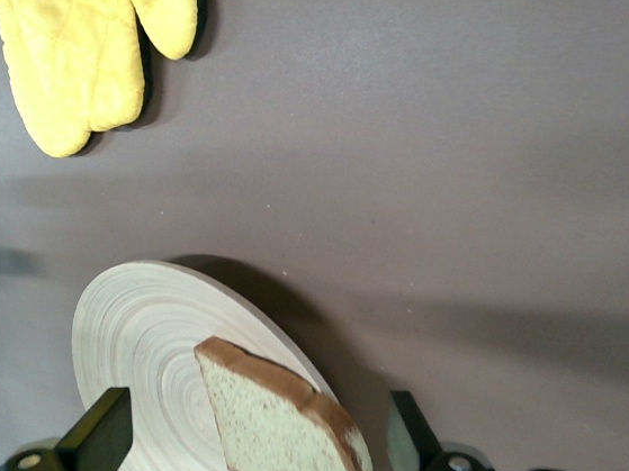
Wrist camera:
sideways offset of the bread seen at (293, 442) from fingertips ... right: 12 millimetres
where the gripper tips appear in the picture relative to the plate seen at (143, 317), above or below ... below
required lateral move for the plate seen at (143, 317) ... left
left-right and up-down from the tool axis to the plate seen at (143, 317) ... left: 112 millimetres and down: 28 millimetres
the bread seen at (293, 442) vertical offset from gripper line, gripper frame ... down: 80 millimetres
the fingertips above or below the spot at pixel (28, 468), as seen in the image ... above
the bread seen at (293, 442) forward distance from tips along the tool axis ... 102 millimetres
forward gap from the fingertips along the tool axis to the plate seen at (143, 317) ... 201 millimetres
